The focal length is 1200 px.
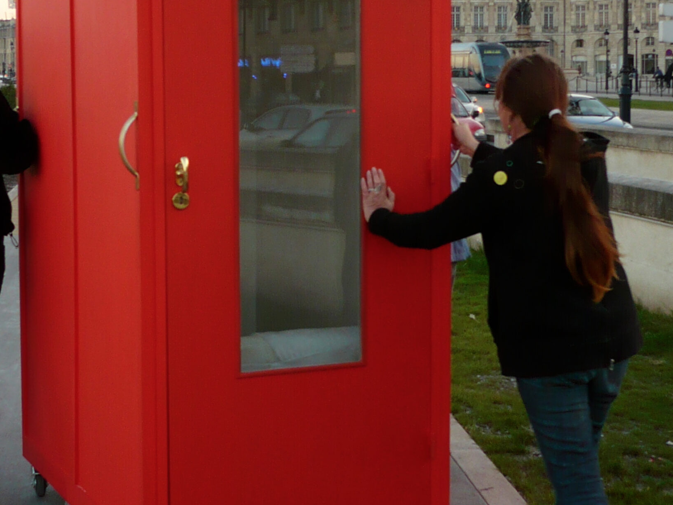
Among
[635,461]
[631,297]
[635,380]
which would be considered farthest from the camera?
[635,380]

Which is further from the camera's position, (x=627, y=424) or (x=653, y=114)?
(x=653, y=114)

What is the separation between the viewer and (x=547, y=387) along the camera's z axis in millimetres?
3272

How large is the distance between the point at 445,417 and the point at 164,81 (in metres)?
1.40

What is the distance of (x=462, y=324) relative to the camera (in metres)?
8.60

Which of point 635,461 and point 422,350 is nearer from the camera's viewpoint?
point 422,350

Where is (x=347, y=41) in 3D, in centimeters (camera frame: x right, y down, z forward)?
(3, -64, 366)

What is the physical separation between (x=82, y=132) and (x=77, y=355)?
770 millimetres

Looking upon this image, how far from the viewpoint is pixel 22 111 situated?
4.66 m

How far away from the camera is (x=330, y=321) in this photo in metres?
3.80

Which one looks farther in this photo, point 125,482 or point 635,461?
point 635,461

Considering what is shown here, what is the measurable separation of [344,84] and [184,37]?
0.54 metres

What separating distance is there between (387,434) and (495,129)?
18.3 metres

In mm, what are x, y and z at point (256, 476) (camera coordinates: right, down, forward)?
(-245, 683, 3642)

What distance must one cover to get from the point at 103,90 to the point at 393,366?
49.3 inches

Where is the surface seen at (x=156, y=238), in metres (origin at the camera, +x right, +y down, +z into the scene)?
(-0.52, -0.04, 3.45)

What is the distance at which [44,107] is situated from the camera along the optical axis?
4.38 meters

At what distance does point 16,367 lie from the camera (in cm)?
727

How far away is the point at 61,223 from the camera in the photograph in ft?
13.9

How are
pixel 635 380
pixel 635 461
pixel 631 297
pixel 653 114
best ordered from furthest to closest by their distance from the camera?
pixel 653 114 → pixel 635 380 → pixel 635 461 → pixel 631 297

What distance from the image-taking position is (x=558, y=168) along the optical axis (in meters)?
3.18

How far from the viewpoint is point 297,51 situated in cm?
365

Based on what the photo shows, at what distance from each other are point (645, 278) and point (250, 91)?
18.2ft
